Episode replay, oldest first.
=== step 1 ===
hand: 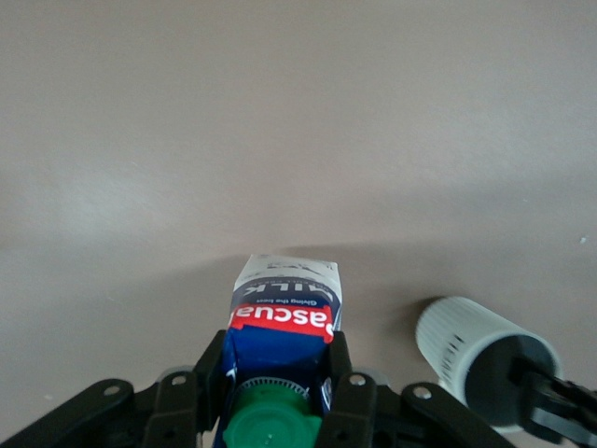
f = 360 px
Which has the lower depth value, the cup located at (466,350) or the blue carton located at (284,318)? blue carton
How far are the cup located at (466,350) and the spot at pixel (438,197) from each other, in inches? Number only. 6.2
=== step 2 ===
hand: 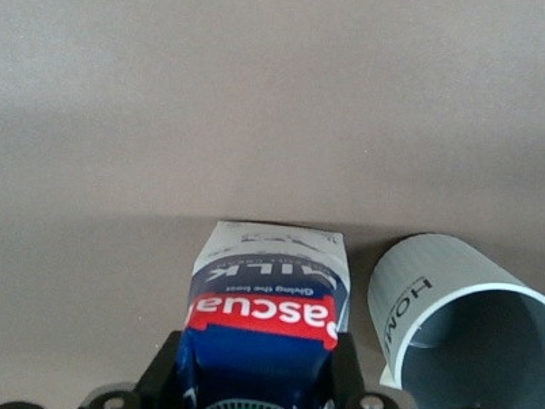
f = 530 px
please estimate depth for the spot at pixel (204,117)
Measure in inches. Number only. 11.9
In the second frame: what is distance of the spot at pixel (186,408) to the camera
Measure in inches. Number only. 5.6
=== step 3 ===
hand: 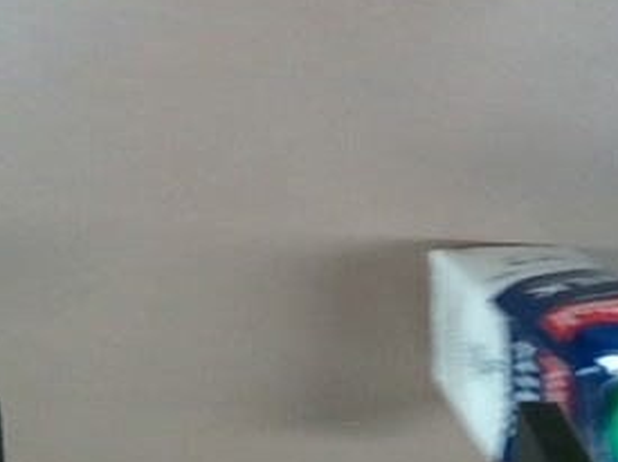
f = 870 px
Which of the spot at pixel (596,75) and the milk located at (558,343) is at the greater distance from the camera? spot at pixel (596,75)
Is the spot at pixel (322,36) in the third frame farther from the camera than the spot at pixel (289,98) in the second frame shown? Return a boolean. true
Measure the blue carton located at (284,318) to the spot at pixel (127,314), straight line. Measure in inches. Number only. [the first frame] 11.1
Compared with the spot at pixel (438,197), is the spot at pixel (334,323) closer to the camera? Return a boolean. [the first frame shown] true
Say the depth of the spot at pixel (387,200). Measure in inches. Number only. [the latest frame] 18.2
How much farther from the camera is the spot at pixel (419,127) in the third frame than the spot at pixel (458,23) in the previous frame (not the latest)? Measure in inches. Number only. 6.6
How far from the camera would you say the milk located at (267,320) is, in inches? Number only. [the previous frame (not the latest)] 5.7
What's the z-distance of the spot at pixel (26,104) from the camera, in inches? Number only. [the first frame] 13.7
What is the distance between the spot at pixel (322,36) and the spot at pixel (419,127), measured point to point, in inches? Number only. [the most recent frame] 2.7
